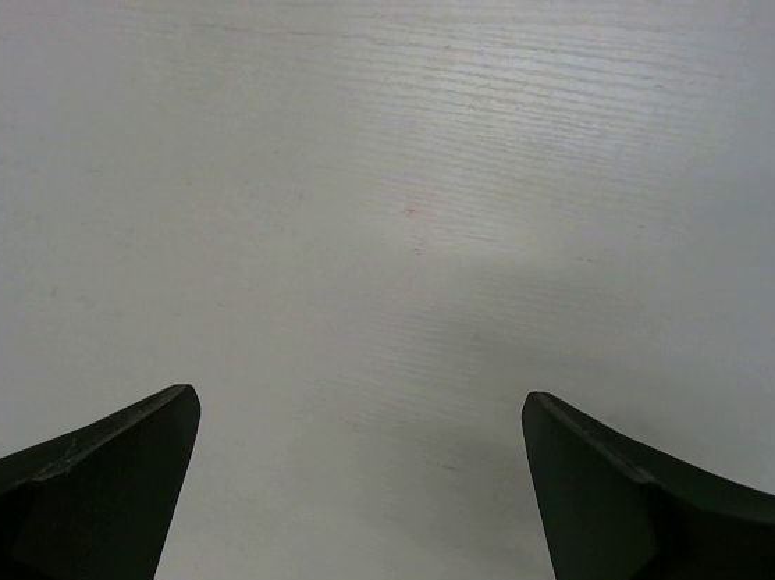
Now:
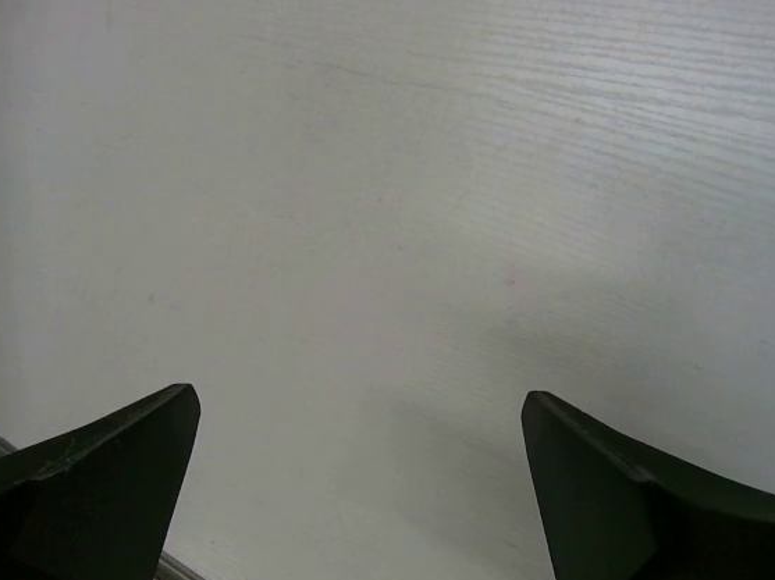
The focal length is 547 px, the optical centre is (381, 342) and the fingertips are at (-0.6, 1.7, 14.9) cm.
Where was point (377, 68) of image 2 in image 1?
[254, 23]
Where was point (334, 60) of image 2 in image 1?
[210, 20]
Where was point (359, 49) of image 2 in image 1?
[234, 6]
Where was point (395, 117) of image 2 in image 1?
[279, 68]
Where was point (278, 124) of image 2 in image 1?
[163, 90]
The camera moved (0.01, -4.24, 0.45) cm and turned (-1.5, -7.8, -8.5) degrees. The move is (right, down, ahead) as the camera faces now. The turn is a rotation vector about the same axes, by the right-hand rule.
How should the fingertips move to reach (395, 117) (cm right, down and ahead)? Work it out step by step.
Match in image 1: (279, 68)
Lens distortion: small
With the camera's turn undone = (279, 68) rotated by (1.5, 7.8, 8.5) degrees = (396, 46)
Parallax in y = 46 - 117 = -71 px
Pixels from centre = 46 - 342 = -296 px
Depth = (focal length · move down - pixels from centre · move ahead) / parallax = (547 · (-4.24) - (-296) · 0.45) / (-71) = (-2319.28 - (-133.2)) / (-71) = -2186.08 / (-71) = 30.8 cm
Right of the camera = (x - centre x) · depth / focal length = (395 - 381) · 30.8 / 547 = 0.8 cm
Down from the camera = (y - centre y) · depth / focal length = (117 - 342) · 30.8 / 547 = -12.7 cm
From the fingertips = (right, down, depth) - fingertips = (0.8, -12.7, 30.8) - (-0.6, 1.7, 14.9) = (1.4, -14.4, 15.9) cm
Between the fingers? no
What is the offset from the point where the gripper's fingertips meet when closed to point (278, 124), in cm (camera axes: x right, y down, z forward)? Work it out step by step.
Match in image 1: (163, 90)
Lens distortion: small
With the camera's turn undone = (163, 90) rotated by (1.5, 7.8, 8.5) degrees = (282, 59)
Parallax in y = 59 - 124 = -65 px
Pixels from centre = 59 - 342 = -283 px
Depth = (focal length · move down - pixels from centre · move ahead) / parallax = (547 · (-4.24) - (-283) · 0.45) / (-65) = (-2319.28 - (-127.35)) / (-65) = -2191.93 / (-65) = 33.7 cm
Right of the camera = (x - centre x) · depth / focal length = (278 - 381) · 33.7 / 547 = -6.3 cm
Down from the camera = (y - centre y) · depth / focal length = (124 - 342) · 33.7 / 547 = -13.4 cm
From the fingertips = (right, down, depth) - fingertips = (-6.3, -13.4, 33.7) - (-0.6, 1.7, 14.9) = (-5.7, -15.1, 18.8) cm
Between the fingers? no
